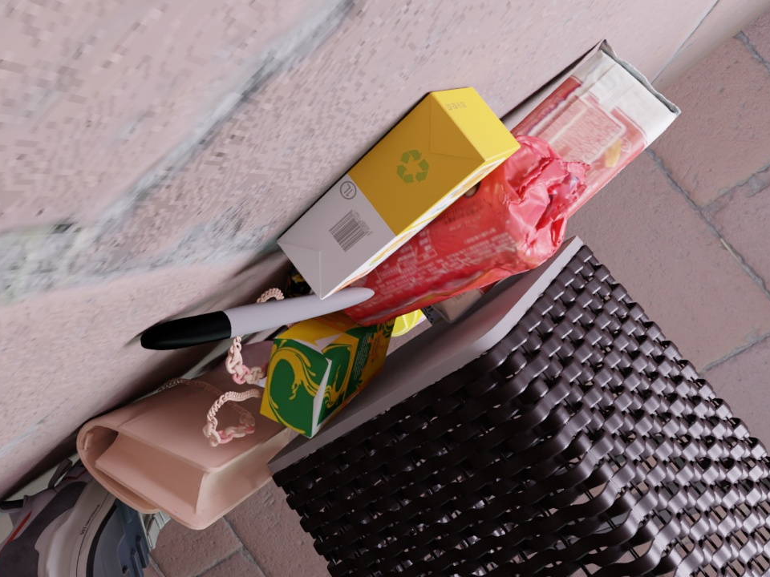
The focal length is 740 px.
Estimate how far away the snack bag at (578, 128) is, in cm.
54.2
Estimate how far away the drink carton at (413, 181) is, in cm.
38.5
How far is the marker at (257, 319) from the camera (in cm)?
40.6
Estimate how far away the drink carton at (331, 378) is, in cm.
51.9
